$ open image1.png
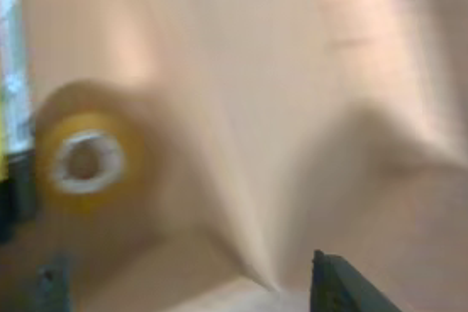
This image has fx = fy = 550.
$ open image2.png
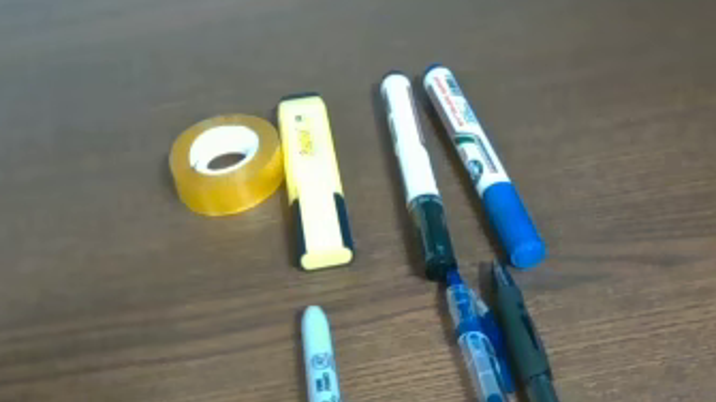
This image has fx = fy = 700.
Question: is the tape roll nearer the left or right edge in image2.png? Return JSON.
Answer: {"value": "left"}

